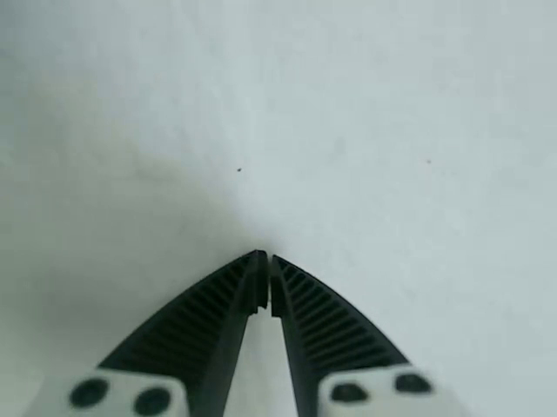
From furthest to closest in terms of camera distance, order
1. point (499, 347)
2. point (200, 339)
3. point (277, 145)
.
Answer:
point (499, 347) > point (277, 145) > point (200, 339)

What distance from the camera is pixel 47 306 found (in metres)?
0.120

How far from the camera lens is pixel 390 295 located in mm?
129

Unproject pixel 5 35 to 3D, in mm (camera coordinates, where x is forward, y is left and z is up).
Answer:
(102, 74, 46)

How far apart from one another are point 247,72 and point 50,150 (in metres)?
0.059

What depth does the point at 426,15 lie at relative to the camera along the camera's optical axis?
4.37 inches

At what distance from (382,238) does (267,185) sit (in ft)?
0.132

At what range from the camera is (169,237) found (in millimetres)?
118

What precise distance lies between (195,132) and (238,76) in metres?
0.020

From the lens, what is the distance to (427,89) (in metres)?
0.116

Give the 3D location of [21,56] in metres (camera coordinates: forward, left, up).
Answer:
(0.104, 0.071, 0.040)

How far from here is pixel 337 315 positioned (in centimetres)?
9.7

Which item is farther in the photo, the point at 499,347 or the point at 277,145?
the point at 499,347

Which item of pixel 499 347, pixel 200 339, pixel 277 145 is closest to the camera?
pixel 200 339

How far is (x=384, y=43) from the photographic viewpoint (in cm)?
11.2

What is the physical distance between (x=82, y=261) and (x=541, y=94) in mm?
147

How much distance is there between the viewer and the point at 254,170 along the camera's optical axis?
0.116 metres

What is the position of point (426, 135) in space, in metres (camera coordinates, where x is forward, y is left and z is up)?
(0.119, -0.042, 0.022)

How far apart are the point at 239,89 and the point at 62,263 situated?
0.241 ft

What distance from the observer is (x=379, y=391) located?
2.92 inches

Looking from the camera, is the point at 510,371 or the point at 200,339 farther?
the point at 510,371

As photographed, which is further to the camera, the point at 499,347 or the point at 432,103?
the point at 499,347
